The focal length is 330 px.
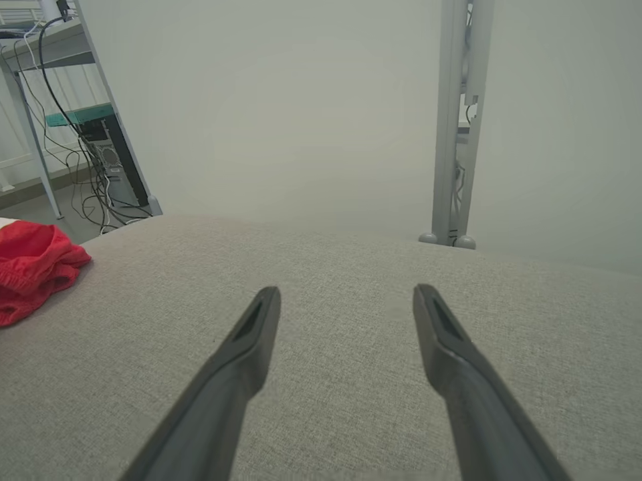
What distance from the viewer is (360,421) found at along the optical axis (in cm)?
19.5

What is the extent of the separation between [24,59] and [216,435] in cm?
172.1

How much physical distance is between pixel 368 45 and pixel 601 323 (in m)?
0.567

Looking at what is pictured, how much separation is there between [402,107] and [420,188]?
0.515 feet

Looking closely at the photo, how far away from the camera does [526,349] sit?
0.228m

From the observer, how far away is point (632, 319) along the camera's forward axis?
24.8 centimetres

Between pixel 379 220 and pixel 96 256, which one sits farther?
pixel 379 220

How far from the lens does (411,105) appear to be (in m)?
0.611

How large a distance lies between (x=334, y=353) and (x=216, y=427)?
19.6cm

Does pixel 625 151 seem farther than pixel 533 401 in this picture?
Yes

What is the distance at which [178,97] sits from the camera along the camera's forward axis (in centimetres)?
92.3

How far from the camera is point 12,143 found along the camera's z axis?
2.265m

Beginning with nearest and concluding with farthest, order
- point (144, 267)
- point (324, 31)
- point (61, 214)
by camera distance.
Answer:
point (144, 267) → point (324, 31) → point (61, 214)

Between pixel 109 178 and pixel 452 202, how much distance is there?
1699mm

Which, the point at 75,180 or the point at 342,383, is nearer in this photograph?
the point at 342,383

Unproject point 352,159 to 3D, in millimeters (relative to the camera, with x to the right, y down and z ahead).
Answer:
(68, -172, 723)

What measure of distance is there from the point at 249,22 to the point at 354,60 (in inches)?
9.90

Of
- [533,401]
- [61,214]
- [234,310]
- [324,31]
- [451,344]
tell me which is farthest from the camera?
[61,214]

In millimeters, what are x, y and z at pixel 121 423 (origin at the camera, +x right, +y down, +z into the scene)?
(-137, 125, 222)

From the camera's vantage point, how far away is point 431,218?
68.8 centimetres

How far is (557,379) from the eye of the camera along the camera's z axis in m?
0.201

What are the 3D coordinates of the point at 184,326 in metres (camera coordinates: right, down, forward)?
(-0.123, 0.078, 0.302)

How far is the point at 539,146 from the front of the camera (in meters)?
0.534
